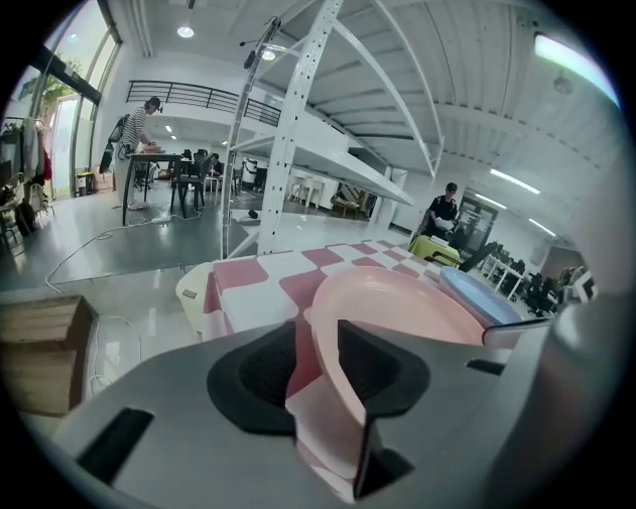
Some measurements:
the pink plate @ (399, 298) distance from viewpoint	19cm
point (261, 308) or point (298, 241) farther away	point (298, 241)
